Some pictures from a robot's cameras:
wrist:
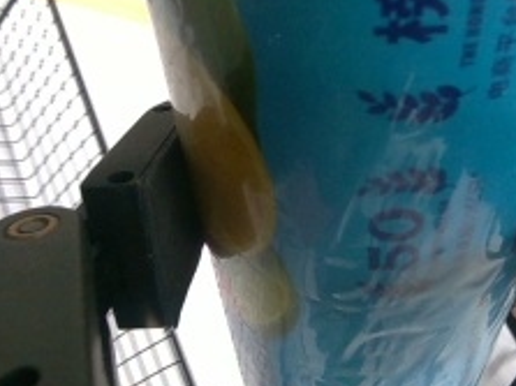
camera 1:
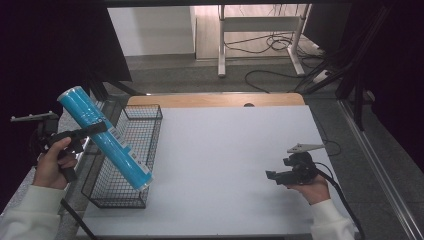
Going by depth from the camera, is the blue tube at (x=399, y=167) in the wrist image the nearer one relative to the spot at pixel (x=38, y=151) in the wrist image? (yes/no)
yes
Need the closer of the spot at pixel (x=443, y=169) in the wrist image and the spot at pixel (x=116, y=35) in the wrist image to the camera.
spot at pixel (x=443, y=169) in the wrist image
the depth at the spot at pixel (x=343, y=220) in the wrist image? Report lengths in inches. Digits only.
2.7
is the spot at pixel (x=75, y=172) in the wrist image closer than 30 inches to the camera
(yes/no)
yes
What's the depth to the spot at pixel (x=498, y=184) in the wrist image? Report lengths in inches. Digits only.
2.6
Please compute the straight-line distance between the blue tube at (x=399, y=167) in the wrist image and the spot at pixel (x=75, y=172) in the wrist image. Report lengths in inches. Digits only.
12.9
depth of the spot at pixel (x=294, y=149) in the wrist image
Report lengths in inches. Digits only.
2.5
